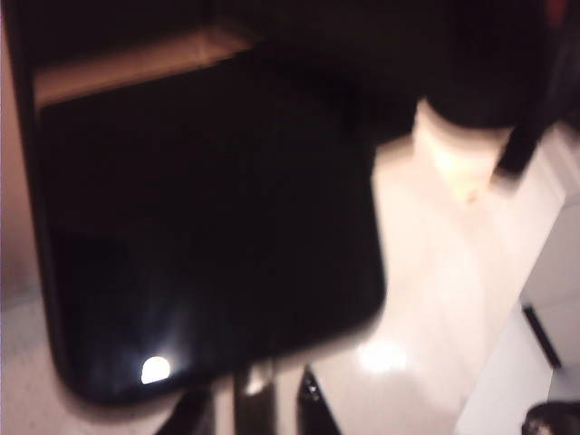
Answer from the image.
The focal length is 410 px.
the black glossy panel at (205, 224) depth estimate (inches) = 3.7
